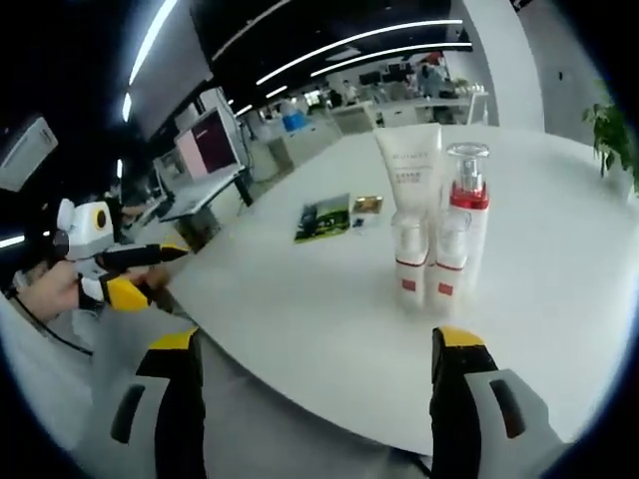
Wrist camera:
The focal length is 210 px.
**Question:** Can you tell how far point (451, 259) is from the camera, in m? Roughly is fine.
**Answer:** Close to 0.15 meters.

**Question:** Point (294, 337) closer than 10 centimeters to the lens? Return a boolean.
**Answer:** false

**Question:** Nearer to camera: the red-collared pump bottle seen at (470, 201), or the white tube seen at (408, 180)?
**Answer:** The red-collared pump bottle is in front.

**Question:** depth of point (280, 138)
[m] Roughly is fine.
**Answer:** Estimated at 3.02 meters.

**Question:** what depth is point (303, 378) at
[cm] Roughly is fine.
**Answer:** It's about 20 centimeters away.

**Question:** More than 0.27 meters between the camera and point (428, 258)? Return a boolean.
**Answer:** false

